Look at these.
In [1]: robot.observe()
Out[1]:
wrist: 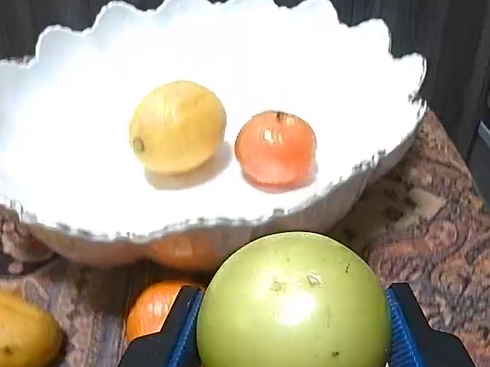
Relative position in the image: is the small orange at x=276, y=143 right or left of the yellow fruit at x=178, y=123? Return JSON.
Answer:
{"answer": "right"}
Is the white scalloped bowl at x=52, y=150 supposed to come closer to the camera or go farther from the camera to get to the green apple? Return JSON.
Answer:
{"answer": "closer"}
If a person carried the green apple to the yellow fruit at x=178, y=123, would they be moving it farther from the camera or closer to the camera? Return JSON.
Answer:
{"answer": "farther"}
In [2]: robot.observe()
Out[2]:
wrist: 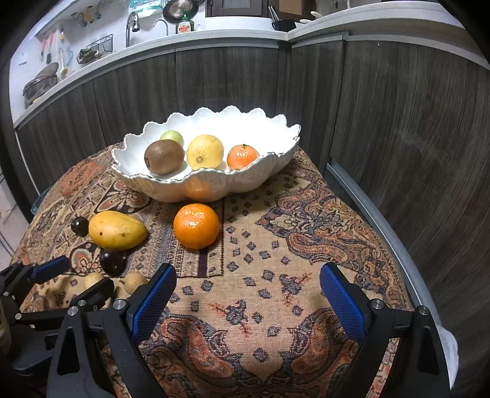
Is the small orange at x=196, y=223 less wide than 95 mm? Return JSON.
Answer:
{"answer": true}
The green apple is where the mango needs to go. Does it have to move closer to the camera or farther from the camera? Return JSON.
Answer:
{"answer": "farther"}
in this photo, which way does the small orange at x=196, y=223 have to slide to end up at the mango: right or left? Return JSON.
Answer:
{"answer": "left"}
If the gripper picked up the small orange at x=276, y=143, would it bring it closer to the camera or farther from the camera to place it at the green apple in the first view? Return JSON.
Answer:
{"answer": "closer"}
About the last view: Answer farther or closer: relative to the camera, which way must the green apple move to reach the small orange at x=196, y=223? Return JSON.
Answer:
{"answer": "closer"}
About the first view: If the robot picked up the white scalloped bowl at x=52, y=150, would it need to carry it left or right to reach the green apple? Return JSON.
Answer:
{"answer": "right"}
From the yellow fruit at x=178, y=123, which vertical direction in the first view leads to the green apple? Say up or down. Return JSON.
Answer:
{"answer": "down"}
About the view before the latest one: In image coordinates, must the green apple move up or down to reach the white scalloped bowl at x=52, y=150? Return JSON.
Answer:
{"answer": "up"}
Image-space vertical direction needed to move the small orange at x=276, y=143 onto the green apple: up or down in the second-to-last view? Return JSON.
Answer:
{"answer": "down"}
